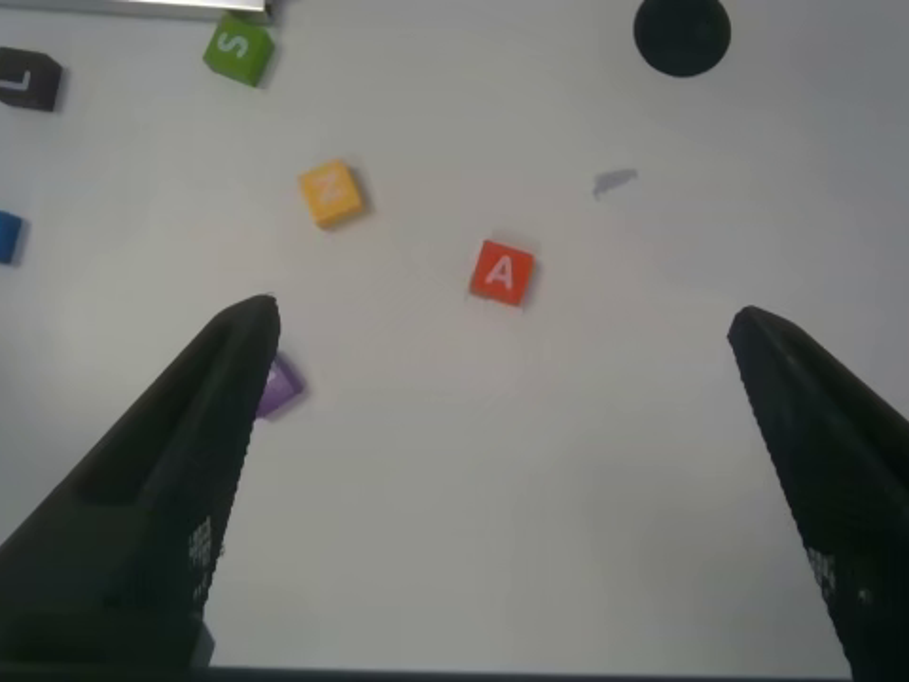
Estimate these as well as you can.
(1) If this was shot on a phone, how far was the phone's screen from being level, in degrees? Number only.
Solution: 5
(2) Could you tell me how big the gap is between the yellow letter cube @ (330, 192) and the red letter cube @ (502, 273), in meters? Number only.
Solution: 0.071
